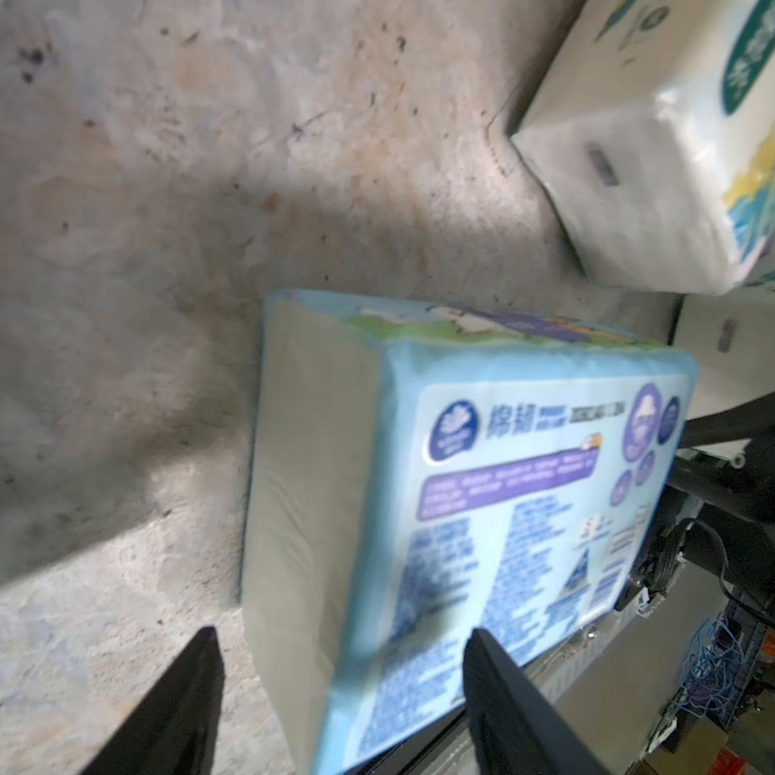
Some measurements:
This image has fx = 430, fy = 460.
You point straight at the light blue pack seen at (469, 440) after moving 26 mm right and 40 mm up.
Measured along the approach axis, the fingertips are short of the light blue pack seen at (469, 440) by 14 mm.
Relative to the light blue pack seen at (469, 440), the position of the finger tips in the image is lower.
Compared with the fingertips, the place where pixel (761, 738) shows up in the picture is lower.
